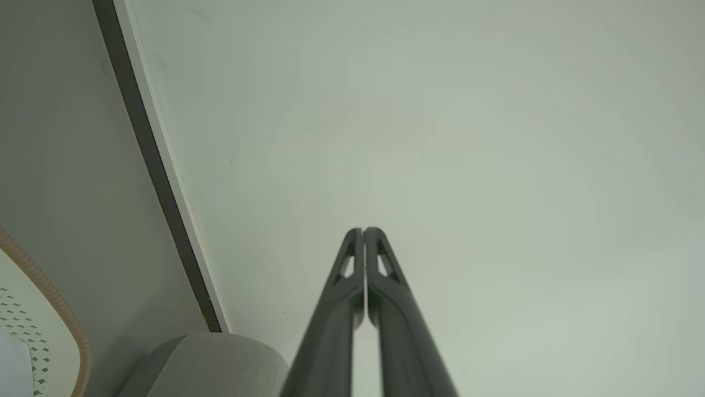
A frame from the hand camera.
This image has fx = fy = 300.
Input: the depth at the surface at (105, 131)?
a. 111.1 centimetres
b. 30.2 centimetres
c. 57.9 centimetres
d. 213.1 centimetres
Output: c
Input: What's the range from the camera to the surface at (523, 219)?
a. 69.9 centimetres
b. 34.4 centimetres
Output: a
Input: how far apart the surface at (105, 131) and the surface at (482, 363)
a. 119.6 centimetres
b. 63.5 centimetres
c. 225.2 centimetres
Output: a
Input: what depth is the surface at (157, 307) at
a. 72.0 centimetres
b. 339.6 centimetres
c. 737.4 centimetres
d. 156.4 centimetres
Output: a
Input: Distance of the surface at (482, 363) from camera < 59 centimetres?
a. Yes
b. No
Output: b
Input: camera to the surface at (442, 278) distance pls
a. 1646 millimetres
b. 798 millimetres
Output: b
